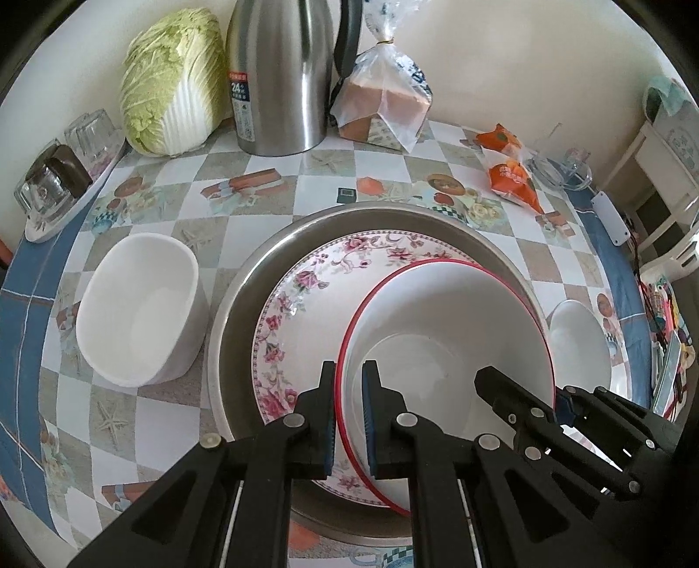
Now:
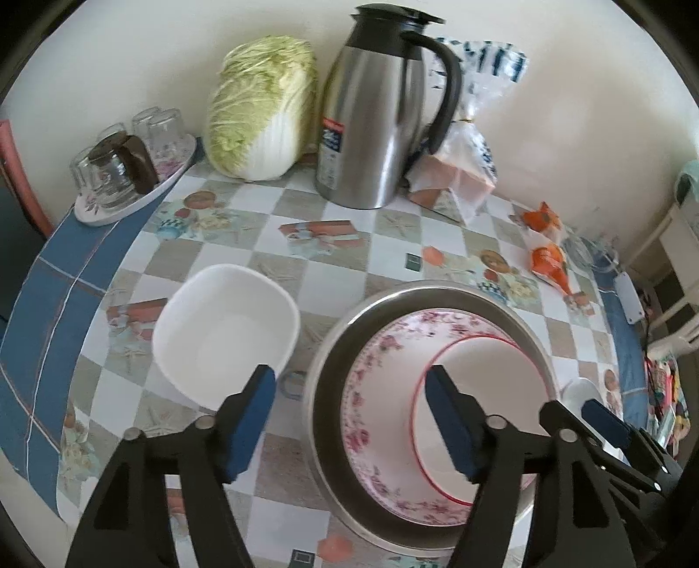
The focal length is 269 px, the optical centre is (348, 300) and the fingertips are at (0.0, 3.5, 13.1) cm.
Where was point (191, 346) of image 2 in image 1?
[120, 331]
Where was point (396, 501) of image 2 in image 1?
[341, 477]
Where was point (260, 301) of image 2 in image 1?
[168, 264]
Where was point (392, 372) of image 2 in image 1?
[318, 316]
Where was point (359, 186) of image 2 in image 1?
[280, 132]
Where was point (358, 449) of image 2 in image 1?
[281, 414]
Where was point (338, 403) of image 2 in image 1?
[248, 361]
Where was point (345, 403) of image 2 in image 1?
[254, 358]
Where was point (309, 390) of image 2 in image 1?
[213, 350]
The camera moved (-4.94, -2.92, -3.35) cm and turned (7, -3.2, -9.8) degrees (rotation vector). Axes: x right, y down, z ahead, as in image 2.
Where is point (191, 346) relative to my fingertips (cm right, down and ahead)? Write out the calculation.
In image 1: (120, 331)
Lens distortion: too large to triangulate
Estimated depth: about 21.4 cm
Right of the camera: about -14.4 cm
Down from the camera: about 4.3 cm
Offset = (right, down, depth) - fingertips = (-14.4, 4.3, 21.4) - (0.0, 3.5, 13.1) = (-14.4, 0.8, 8.3) cm
Between the fingers? no
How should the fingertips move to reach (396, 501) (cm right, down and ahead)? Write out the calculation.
In image 1: (341, 477)
Lens distortion: too large to triangulate
Estimated depth: about 14.7 cm
Right of the camera: about 3.3 cm
Down from the camera: about 14.1 cm
Offset = (right, down, depth) - fingertips = (3.3, 14.1, 14.7) - (0.0, 3.5, 13.1) = (3.3, 10.6, 1.6) cm
Between the fingers? no
